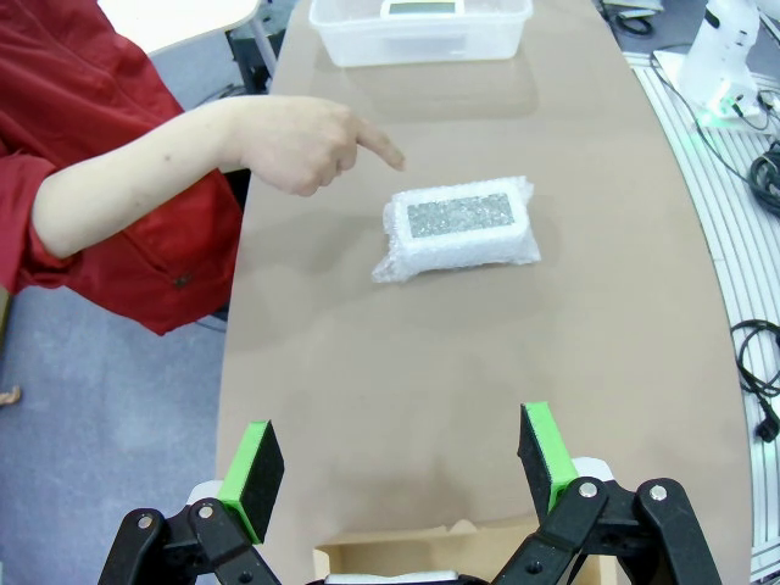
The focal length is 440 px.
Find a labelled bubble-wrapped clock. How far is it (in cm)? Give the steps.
Position in the image: (462, 227)
Endpoints: (389, 237), (529, 220)
Size in the image = sqrt((529 - 389)^2 + (237 - 220)^2) = 141 px
Physical size ≈ 14.9 cm
Distance from the camera = focal length * physical size / size in the image = 440 * 14.9 / 141 = 46.5 cm
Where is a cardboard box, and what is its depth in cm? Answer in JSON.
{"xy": [402, 536], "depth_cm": 36.6}
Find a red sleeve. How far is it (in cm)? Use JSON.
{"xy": [27, 217], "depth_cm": 32.3}
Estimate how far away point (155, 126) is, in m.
0.482
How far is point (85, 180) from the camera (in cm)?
32.9
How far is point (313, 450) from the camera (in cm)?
43.1
